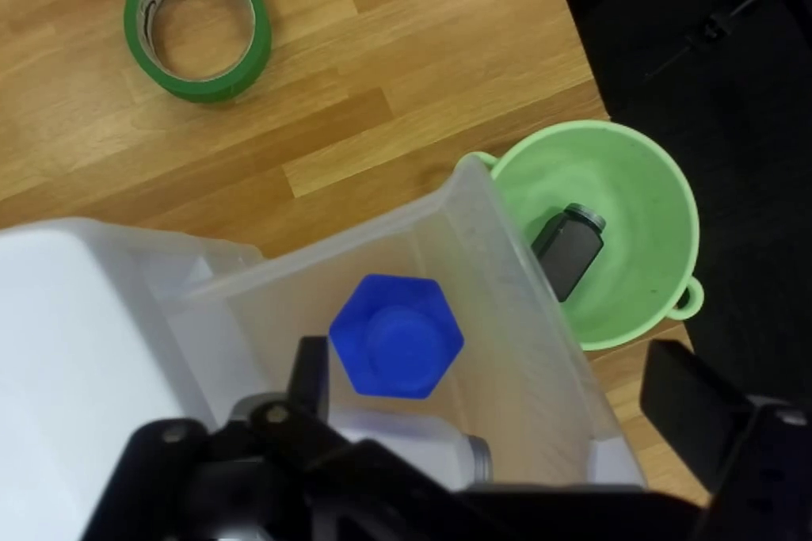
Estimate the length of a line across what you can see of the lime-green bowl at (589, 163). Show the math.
True size ≈ 15.2 cm
Opposite edges: (556, 125), (664, 317)
Size in the image = √((664 - 556)² + (317 - 125)²) = 220 px
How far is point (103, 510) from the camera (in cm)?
8.9
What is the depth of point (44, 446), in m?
0.137
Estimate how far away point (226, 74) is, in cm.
41.2
